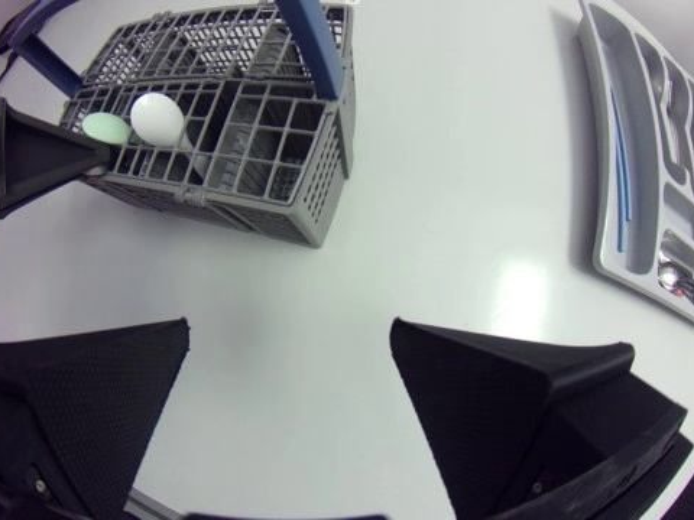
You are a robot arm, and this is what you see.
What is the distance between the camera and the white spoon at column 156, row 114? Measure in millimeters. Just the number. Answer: 140
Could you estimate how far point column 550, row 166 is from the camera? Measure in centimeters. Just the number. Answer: 26.7
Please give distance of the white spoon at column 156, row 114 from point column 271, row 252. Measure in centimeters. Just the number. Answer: 15.2
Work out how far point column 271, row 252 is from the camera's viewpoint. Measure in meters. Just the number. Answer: 0.270
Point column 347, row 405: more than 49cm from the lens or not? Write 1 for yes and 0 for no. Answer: 0
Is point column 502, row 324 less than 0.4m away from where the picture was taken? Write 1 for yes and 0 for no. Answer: 1
